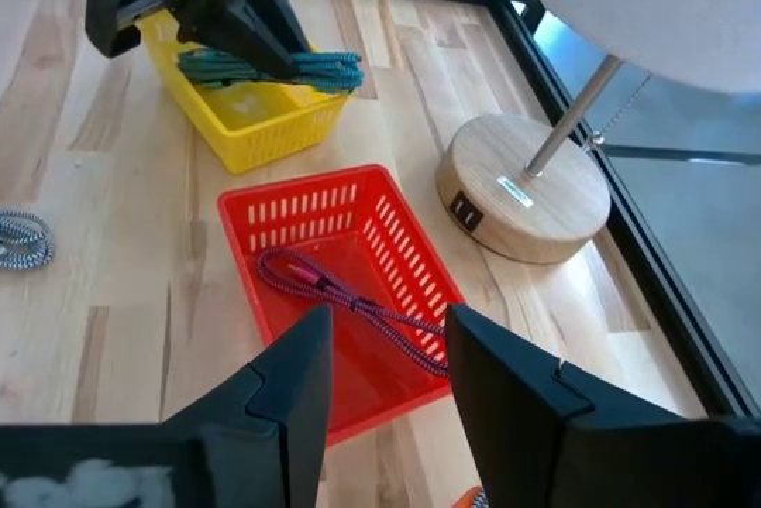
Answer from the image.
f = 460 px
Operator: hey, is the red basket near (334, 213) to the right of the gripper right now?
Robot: no
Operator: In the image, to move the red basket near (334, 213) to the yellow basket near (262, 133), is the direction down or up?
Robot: up
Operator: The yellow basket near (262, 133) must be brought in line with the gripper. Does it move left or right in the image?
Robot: right
